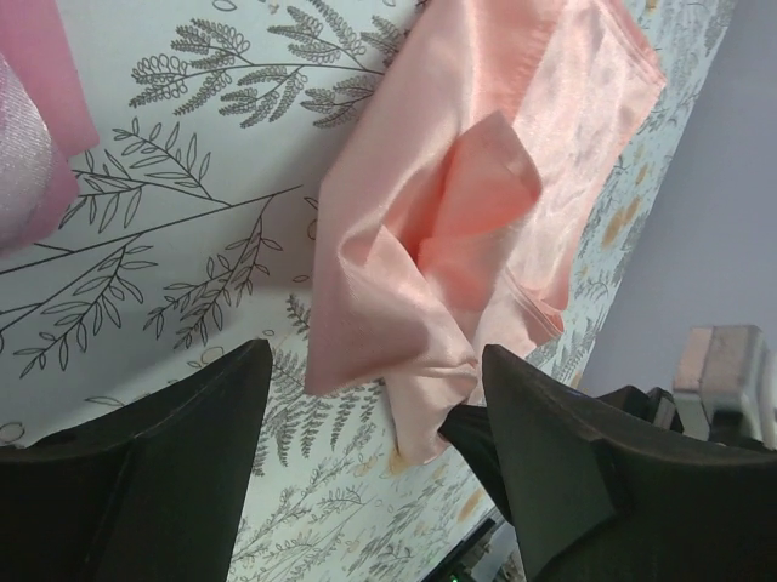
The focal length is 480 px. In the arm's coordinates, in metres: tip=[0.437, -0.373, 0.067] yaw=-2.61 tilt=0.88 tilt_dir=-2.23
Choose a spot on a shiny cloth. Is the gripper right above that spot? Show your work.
Shiny cloth: pixel (46, 127)
Spot straight below the gripper: (374, 352)
Gap right in the picture: about -0.060 m
Gap up in the picture: about 0.076 m
Picture right, in the arm's axes = (cos(yaw), sin(yaw)) = (cos(-2.61), sin(-2.61)) = (-0.862, -0.507)
Picture up, in the arm's axes = (-sin(yaw), cos(yaw)) = (0.507, -0.862)
Move = gap right * picture right + gap up * picture up = -0.060 * (-0.862, -0.507) + 0.076 * (0.507, -0.862) = (0.090, -0.035) m
New position = tip + move = (0.437, -0.373) + (0.090, -0.035) = (0.527, -0.408) m
Length of the move = sqrt(0.090^2 + (-0.035)^2) = 0.097 m
Lined up (within 0.02 m)? 0.097 >= 0.02, so no
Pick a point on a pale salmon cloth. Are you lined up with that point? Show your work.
Pale salmon cloth: pixel (463, 187)
Spot straight below the gripper: (374, 352)
Gap right in the picture: about 0.059 m
Gap up in the picture: about 0.035 m
Picture right, in the arm's axes = (cos(yaw), sin(yaw)) = (cos(-2.61), sin(-2.61)) = (-0.862, -0.507)
Picture up, in the arm's axes = (-sin(yaw), cos(yaw)) = (0.507, -0.862)
Move = gap right * picture right + gap up * picture up = 0.059 * (-0.862, -0.507) + 0.035 * (0.507, -0.862) = (-0.033, -0.060) m
New position = tip + move = (0.437, -0.373) + (-0.033, -0.060) = (0.404, -0.433) m
Length of the move = sqrt((-0.033)^2 + (-0.060)^2) = 0.068 m
Lined up (within 0.02 m)? 0.068 >= 0.02, so no
